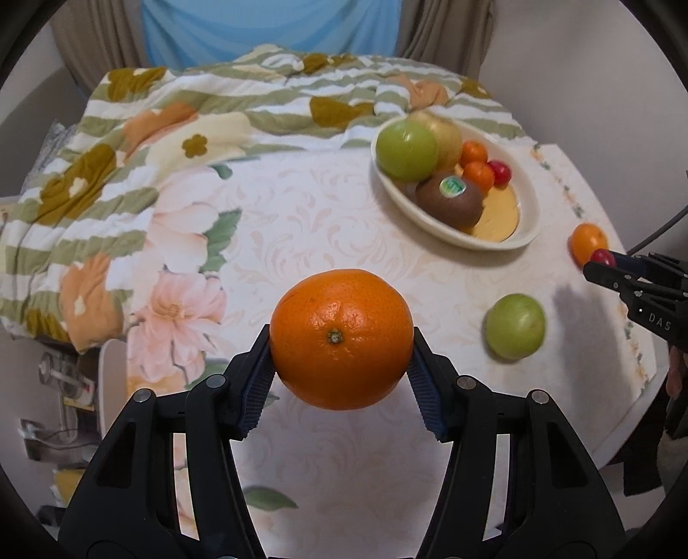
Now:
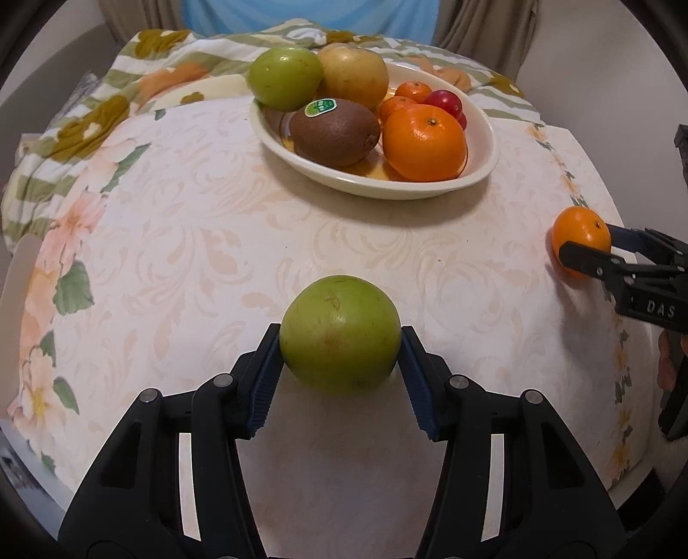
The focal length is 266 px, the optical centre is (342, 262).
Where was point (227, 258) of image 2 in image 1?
[416, 315]
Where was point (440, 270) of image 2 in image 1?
[528, 287]
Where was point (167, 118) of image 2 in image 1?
[242, 177]
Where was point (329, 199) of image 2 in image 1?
[459, 254]
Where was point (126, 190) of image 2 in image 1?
[248, 268]
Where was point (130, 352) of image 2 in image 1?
[358, 421]
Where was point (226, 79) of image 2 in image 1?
[226, 118]
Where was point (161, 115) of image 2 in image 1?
[226, 173]
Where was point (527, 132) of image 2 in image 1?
[530, 156]
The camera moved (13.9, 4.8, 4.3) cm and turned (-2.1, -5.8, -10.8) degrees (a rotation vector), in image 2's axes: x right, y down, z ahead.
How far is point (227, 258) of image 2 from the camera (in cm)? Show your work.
In image 1: (416, 315)
Lens distortion: too large to triangulate
Estimated depth ≈ 15.0 cm
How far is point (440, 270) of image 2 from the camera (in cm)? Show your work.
In image 1: (528, 287)
Lens distortion: too large to triangulate
Estimated depth ≈ 15.4 cm
